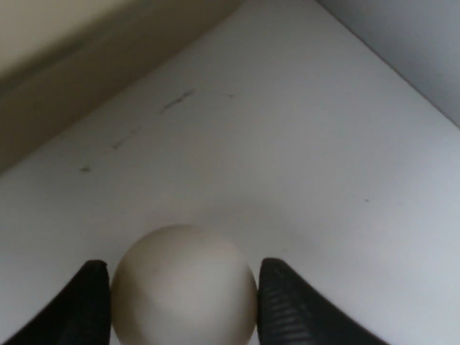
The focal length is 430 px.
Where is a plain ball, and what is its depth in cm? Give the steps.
Pixel: (184, 290)
Edges: (112, 285), (255, 285)
Size in pixels = 255 - 112 = 143 px
Physical size ≈ 3.8 cm
Distance = focal length × physical size / size in pixels = 430 × 3.8 / 143 = 11.4 cm
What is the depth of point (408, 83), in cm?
17.8
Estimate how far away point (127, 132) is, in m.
0.160
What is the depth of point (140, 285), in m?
0.109
